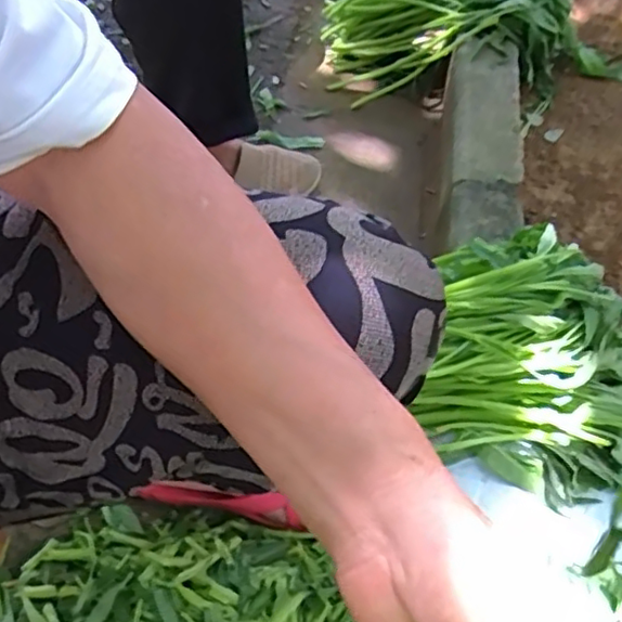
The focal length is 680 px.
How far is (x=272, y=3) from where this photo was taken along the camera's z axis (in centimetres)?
116.2

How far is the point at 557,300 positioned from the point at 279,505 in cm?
33.8

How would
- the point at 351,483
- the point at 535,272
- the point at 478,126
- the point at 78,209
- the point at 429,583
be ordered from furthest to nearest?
the point at 478,126 > the point at 535,272 > the point at 78,209 > the point at 351,483 > the point at 429,583

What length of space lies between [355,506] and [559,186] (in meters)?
0.793

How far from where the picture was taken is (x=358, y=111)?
106.7 cm

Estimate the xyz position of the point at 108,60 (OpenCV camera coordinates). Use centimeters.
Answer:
(-8.7, -10.8, 29.8)

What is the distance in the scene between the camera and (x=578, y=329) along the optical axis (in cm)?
61.3

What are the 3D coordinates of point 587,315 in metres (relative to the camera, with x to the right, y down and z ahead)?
(0.257, 0.005, 0.619)

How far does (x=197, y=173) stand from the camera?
297 mm

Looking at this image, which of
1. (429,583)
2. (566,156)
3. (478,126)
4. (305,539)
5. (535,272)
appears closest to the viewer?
(429,583)

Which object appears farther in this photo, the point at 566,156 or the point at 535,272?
the point at 566,156

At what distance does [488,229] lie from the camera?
0.790 metres

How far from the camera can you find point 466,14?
94.1 centimetres

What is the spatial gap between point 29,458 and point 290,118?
75.6cm

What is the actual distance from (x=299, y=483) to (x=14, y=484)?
21.2cm

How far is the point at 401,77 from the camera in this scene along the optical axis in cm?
107.2

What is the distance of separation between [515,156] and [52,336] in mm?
676

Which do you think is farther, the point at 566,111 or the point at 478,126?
the point at 566,111

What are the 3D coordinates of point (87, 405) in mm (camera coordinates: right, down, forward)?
(-113, 48, 348)

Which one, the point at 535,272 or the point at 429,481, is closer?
the point at 429,481

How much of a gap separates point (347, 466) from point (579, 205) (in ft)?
2.495

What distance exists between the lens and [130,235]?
0.287 meters

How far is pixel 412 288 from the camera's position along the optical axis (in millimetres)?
336
